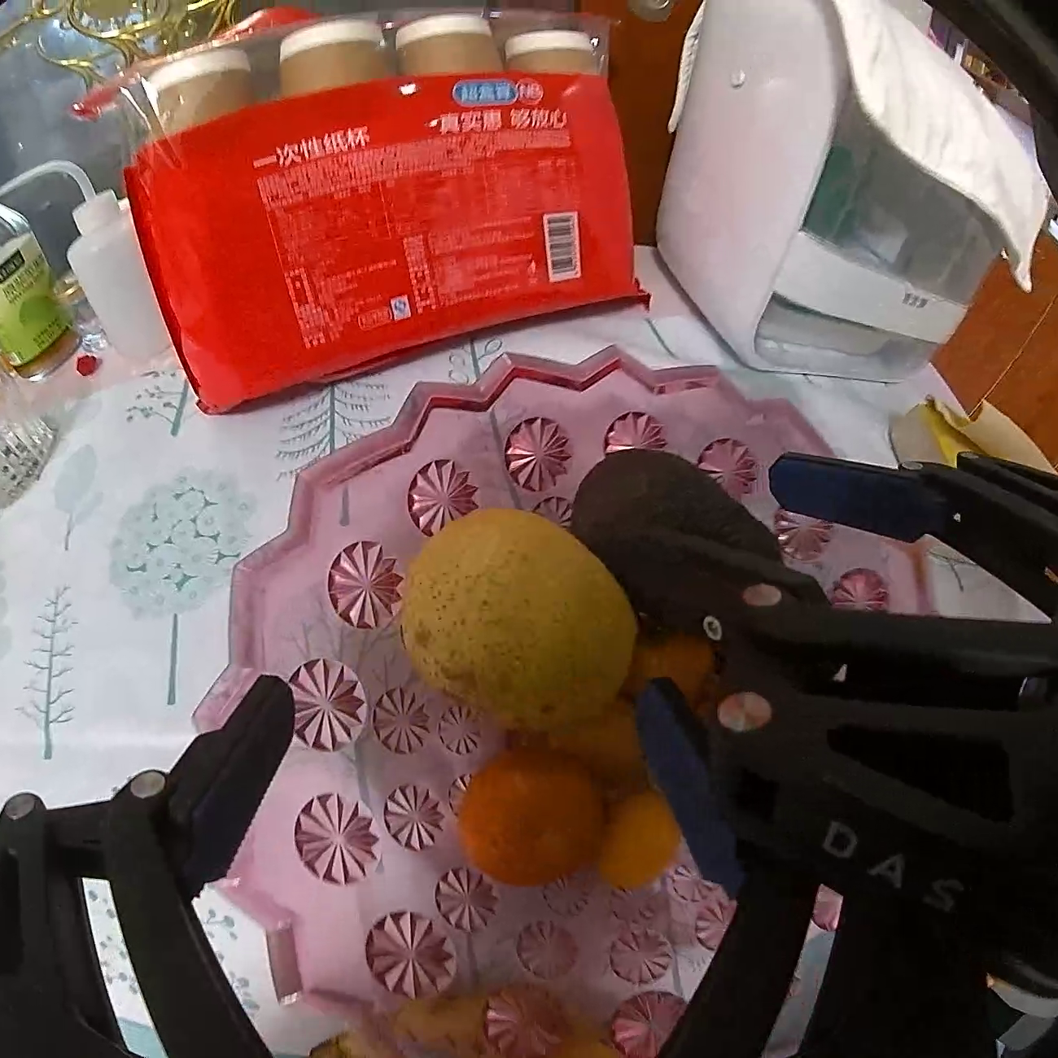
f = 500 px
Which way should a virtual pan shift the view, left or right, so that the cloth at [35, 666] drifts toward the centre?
left
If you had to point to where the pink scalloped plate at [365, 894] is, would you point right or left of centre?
left
